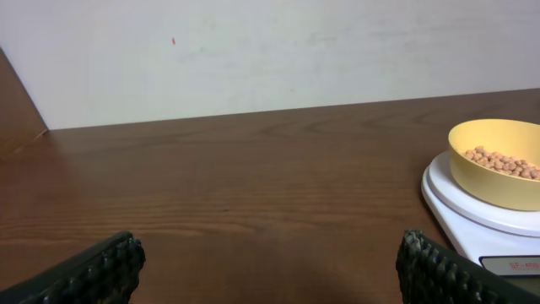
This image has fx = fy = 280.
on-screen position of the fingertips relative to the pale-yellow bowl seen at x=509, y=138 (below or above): below
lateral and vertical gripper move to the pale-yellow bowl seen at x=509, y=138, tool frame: right: 27.4 cm; down: 5.1 cm
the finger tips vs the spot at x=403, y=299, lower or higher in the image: higher
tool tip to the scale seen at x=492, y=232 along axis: 12.6 cm
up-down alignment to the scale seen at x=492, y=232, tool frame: down: 10.8 cm
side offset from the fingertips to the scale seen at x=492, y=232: right: 20.8 cm
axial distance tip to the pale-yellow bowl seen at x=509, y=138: 21.8 cm
